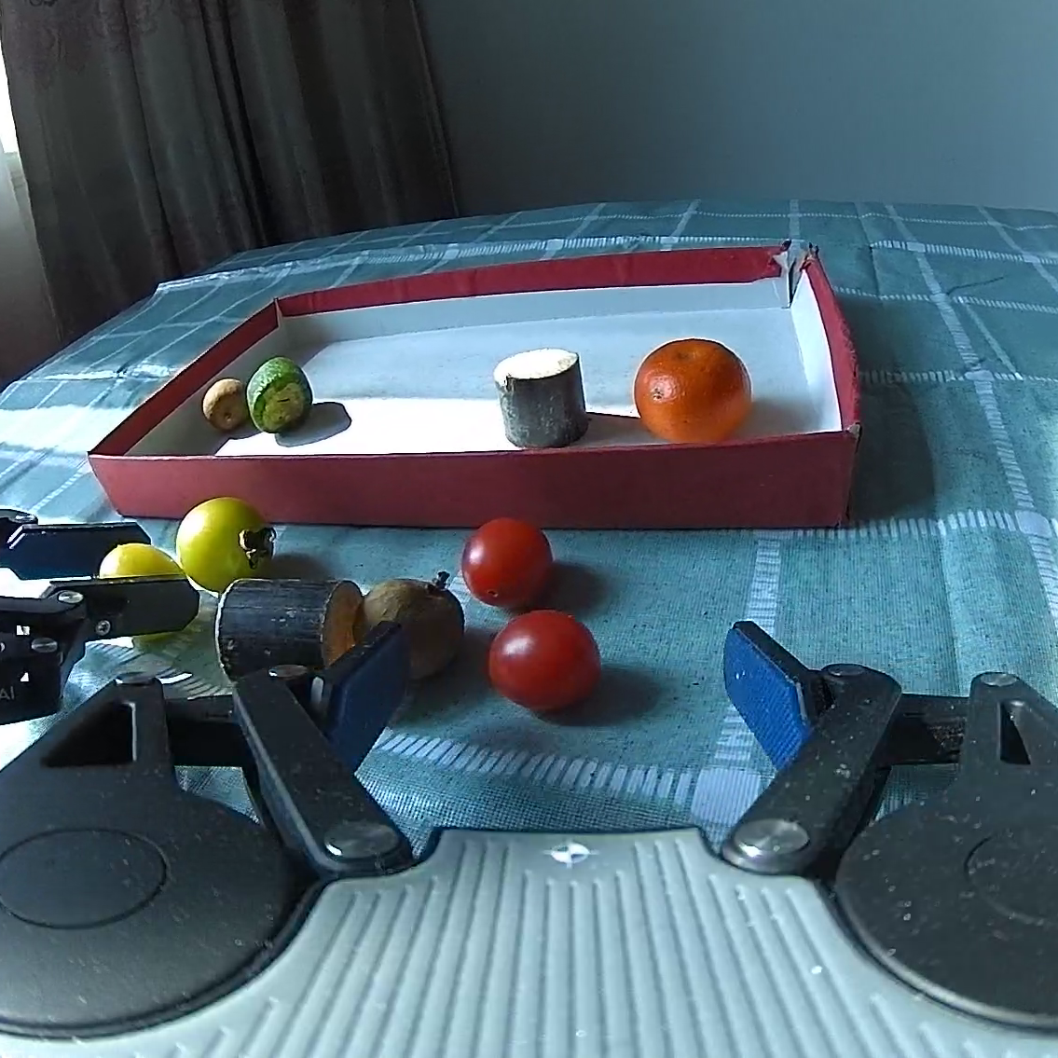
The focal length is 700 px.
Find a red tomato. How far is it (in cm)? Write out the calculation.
Position in the image: (541, 660)
Endpoints: (488, 660), (599, 660)
Apparent size = 599 - 488 = 111 px
Actual size: about 2.6 cm
Distance from the camera = focal length * actual size / apparent size = 700 * 2.6 / 111 = 16.4 cm
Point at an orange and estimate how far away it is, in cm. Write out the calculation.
Position in the image: (692, 391)
Endpoints: (634, 390), (750, 390)
Apparent size = 750 - 634 = 116 px
Actual size: about 4.3 cm
Distance from the camera = focal length * actual size / apparent size = 700 * 4.3 / 116 = 25.9 cm
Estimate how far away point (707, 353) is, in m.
0.25
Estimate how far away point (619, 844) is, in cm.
5.7
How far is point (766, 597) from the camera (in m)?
0.19
